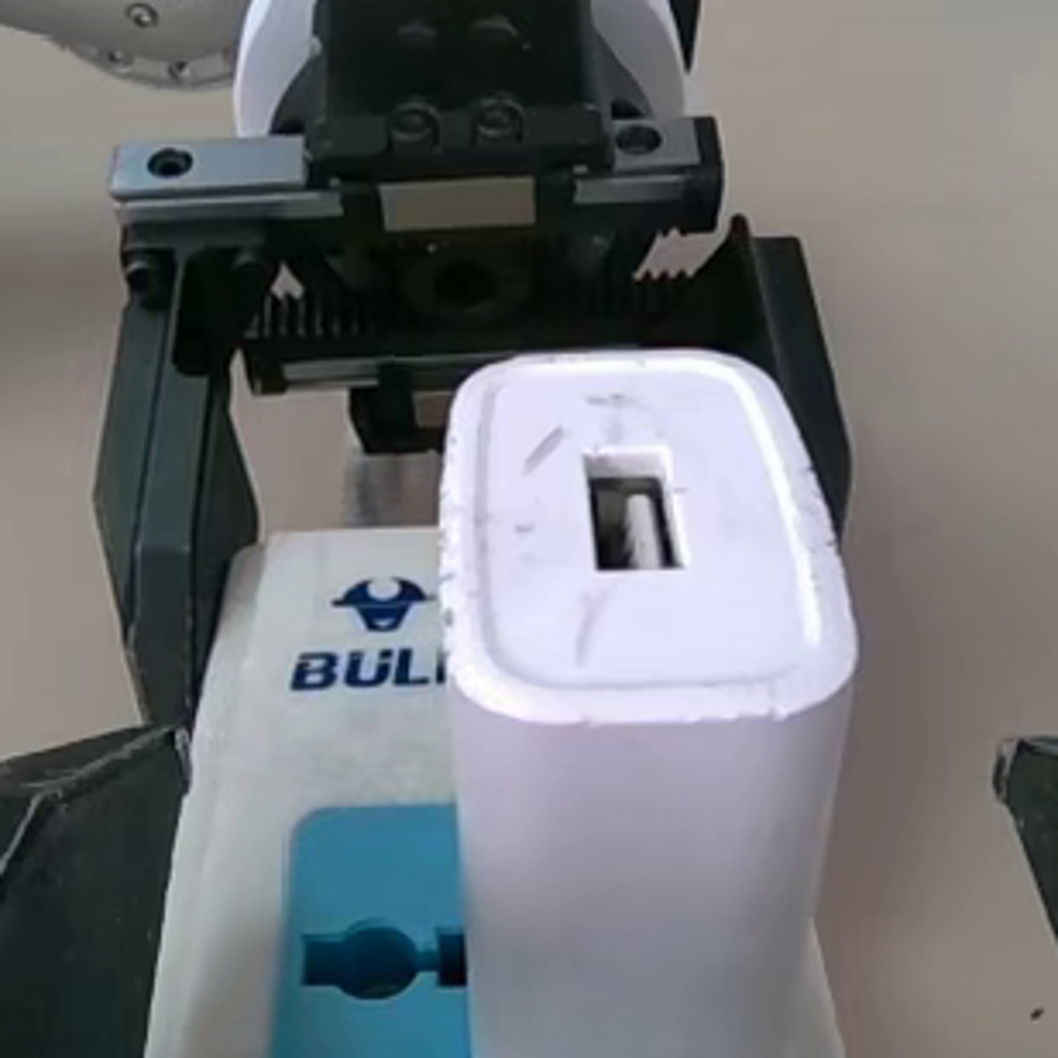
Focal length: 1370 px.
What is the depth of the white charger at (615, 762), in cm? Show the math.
Actual size ≈ 2.6 cm
Endpoints: (455, 762), (839, 762)
Size in the image = 839 − 455 = 384 px
Depth = focal length × actual size ÷ size in the image = 1370 × 2.6 ÷ 384 = 9.3 cm
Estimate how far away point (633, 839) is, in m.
0.090
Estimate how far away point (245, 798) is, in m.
0.132
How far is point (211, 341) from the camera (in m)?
0.186
